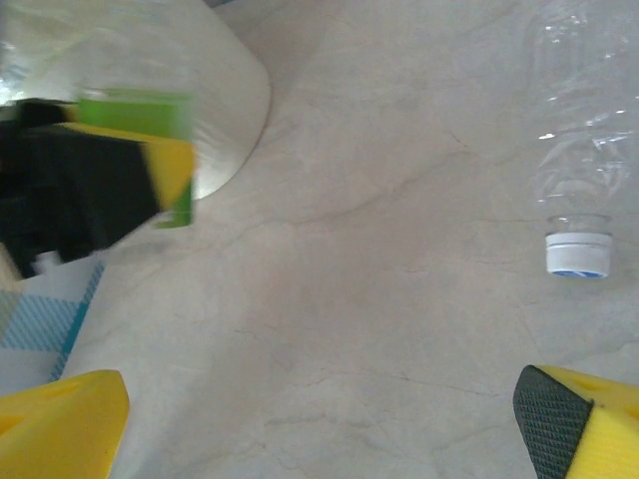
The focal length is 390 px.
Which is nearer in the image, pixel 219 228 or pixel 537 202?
pixel 537 202

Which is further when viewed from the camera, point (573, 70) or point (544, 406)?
point (573, 70)

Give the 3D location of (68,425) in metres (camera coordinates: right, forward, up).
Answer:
(-0.046, 0.072, -0.034)

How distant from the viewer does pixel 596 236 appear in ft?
0.701

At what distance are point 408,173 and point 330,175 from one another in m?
0.085

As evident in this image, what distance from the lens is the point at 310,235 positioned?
384mm

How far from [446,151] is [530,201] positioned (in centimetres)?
8.0

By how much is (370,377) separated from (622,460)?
24.7 cm

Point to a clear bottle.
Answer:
(574, 150)

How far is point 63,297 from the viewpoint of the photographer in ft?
2.126

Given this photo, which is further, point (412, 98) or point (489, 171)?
point (412, 98)

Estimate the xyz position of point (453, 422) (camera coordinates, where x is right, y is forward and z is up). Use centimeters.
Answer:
(9.2, 25.7, -12.0)

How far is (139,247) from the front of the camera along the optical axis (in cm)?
57.7

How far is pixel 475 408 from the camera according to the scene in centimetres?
25.2

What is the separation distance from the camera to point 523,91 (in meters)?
0.298

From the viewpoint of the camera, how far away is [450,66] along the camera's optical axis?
0.345m

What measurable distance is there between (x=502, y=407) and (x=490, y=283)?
79mm

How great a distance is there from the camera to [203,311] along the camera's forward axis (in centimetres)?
44.5
